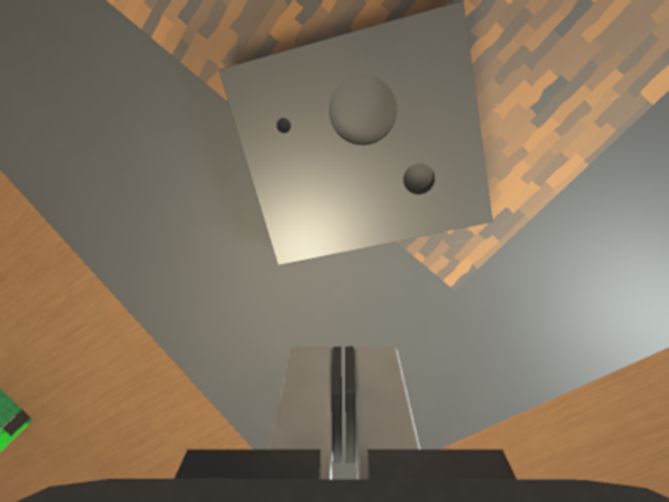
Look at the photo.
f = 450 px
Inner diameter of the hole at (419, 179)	26 mm
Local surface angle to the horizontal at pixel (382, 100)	0 deg
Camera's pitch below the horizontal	69 deg
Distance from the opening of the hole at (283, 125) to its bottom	19 mm
